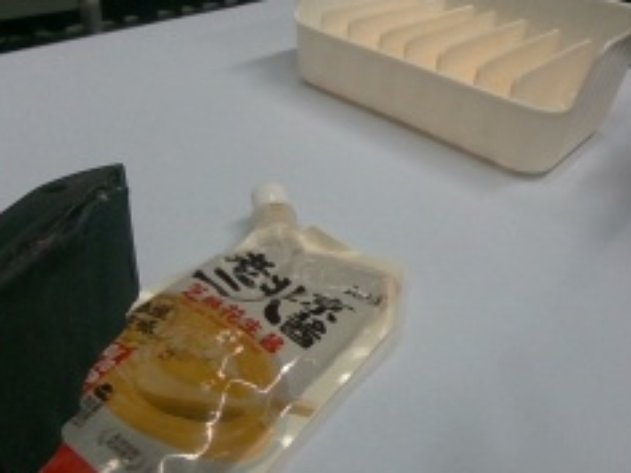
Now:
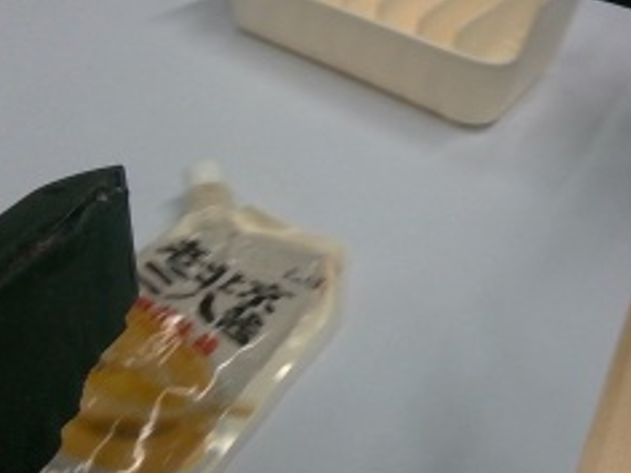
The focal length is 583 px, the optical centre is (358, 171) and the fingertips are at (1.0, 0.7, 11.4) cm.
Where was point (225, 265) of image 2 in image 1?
[289, 279]
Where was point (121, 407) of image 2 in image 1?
[190, 392]
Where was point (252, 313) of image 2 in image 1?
[315, 320]
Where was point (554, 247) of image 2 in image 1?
[610, 286]
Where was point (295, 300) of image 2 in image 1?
[356, 313]
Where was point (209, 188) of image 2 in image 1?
[275, 207]
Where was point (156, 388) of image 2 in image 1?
[223, 378]
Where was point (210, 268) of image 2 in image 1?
[274, 280]
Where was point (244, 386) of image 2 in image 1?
[306, 387]
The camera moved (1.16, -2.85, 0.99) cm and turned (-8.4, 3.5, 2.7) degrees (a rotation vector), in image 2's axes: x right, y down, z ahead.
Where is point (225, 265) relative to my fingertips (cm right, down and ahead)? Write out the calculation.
Same point in image 1: (289, 279)
Lens distortion: small
Without the rotation = (289, 279) rotated by (8.4, -3.5, -2.7) degrees = (257, 197)
Shift in y = 197 - 265 = -68 px
Pixels from centre = 197 - 171 = 26 px
Depth = (focal length · move down - pixels from centre · move ahead) / shift = (583 · (-2.85) - 26 · 0.99) / (-68) = (-1661.55 - 25.74) / (-68) = -1687.29 / (-68) = 24.8 cm
Right of the camera = (x - centre x) · depth / focal length = (225 - 358) · 24.8 / 583 = -5.7 cm
Down from the camera = (y - centre y) · depth / focal length = (265 - 171) · 24.8 / 583 = 4.0 cm
From the fingertips = (right, down, depth) - fingertips = (-5.7, 4.0, 24.8) - (1.0, 0.7, 11.4) = (-6.7, 3.3, 13.4) cm
Would closing now pinch that exact spot? no
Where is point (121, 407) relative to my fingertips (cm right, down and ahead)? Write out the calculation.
Same point in image 1: (190, 392)
Lens distortion: small
Without the rotation = (190, 392) rotated by (8.4, -3.5, -2.7) degrees = (168, 310)
Shift in y = 310 - 407 = -97 px
Pixels from centre = 310 - 171 = 139 px
Depth = (focal length · move down - pixels from centre · move ahead) / shift = (583 · (-2.85) - 139 · 0.99) / (-97) = (-1661.55 - 137.61) / (-97) = -1799.16 / (-97) = 18.5 cm
Right of the camera = (x - centre x) · depth / focal length = (121 - 358) · 18.5 / 583 = -7.5 cm
Down from the camera = (y - centre y) · depth / focal length = (407 - 171) · 18.5 / 583 = 7.5 cm
From the fingertips = (right, down, depth) - fingertips = (-7.5, 7.5, 18.5) - (1.0, 0.7, 11.4) = (-8.5, 6.8, 7.1) cm
Would closing now pinch that exact spot? no
